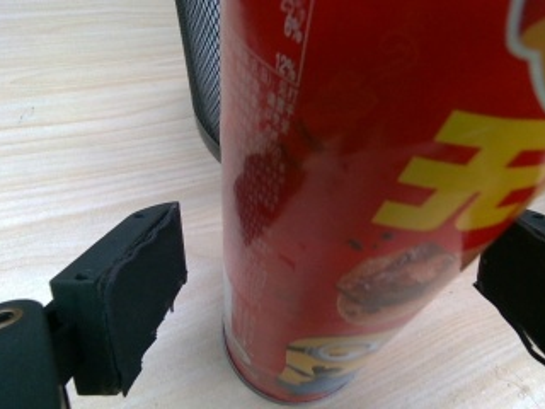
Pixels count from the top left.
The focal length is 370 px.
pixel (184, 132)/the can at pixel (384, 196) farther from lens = Pixel (184, 132)
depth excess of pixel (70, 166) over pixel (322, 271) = 165mm
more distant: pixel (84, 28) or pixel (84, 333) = Pixel (84, 28)
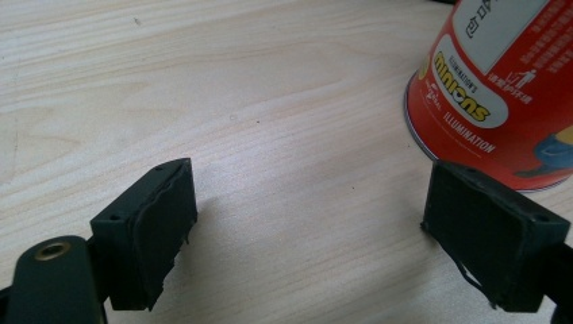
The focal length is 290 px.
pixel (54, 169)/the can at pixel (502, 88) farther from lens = Pixel (54, 169)
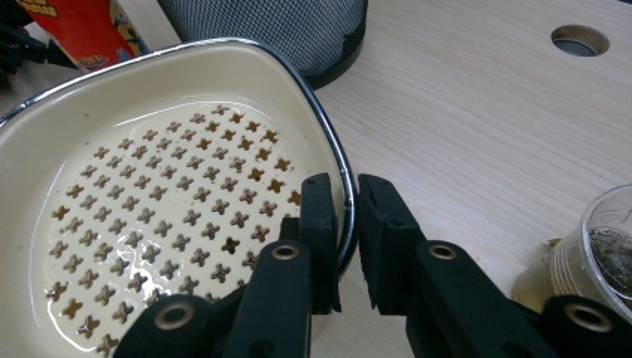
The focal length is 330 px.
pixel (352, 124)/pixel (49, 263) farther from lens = Pixel (352, 124)
